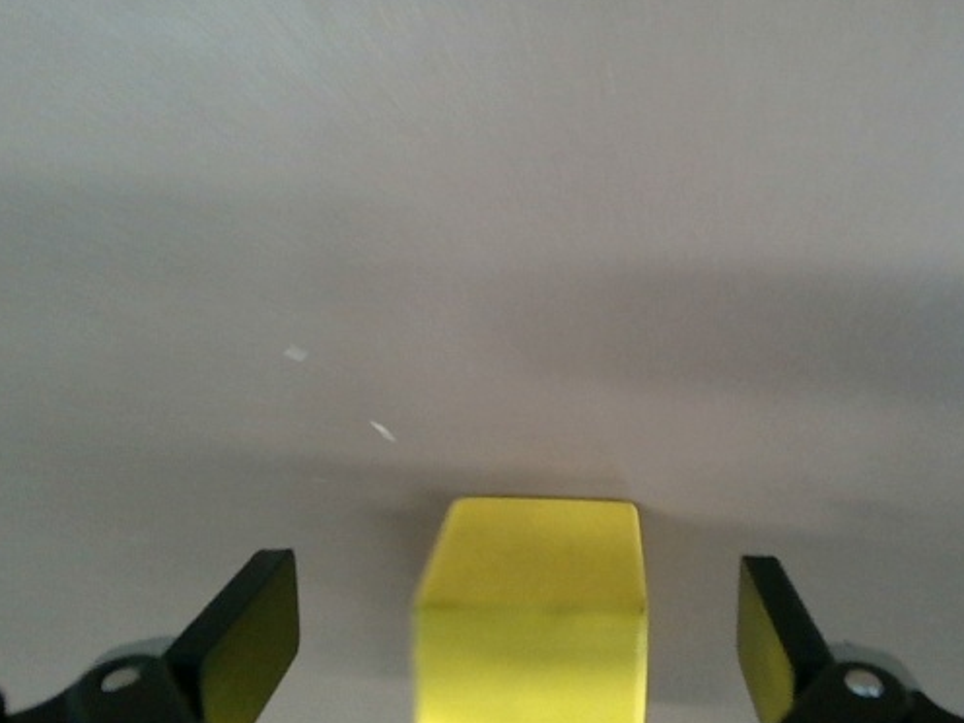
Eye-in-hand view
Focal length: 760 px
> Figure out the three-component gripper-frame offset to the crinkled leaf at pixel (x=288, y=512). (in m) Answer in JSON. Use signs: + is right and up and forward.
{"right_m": null, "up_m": null, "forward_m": null}
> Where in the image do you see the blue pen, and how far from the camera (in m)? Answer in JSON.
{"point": null, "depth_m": null}
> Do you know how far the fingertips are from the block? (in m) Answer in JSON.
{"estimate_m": 0.016}
